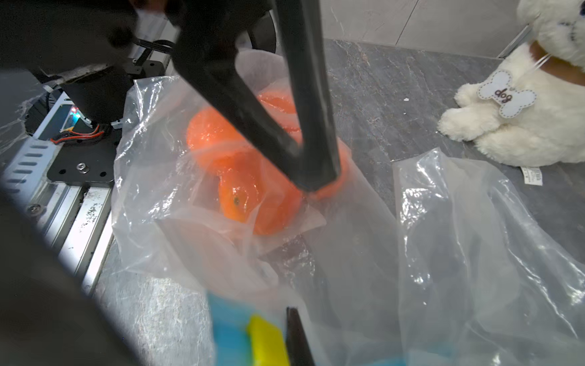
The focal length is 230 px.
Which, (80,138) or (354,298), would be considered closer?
(354,298)

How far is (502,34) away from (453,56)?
15.5 centimetres

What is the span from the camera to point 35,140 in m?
0.25

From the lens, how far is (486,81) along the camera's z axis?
0.971 feet

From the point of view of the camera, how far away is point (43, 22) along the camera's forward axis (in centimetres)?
6.1

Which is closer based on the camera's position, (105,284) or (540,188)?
(105,284)

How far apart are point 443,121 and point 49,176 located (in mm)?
494

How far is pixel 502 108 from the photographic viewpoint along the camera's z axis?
0.948 feet

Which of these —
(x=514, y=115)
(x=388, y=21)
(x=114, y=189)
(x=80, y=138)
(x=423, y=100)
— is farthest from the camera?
(x=388, y=21)

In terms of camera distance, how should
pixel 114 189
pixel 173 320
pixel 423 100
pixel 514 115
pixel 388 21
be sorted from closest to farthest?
pixel 173 320, pixel 114 189, pixel 514 115, pixel 423 100, pixel 388 21

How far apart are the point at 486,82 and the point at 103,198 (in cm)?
47.0

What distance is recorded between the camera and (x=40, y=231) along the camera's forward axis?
0.677 feet

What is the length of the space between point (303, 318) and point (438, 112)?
35.8 centimetres

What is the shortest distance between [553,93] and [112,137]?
0.50 metres

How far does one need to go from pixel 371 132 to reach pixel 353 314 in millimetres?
228

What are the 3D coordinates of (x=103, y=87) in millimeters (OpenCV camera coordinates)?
(-202, -95, 239)

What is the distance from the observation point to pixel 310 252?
0.23m

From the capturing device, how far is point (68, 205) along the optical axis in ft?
0.73

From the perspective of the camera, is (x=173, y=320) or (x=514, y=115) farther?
(x=514, y=115)

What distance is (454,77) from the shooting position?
1.398ft

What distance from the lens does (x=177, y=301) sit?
7.72 inches

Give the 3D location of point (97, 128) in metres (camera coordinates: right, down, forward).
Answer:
(-0.227, -0.059, 0.260)

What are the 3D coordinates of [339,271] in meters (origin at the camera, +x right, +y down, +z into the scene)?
(0.045, 0.081, 0.219)
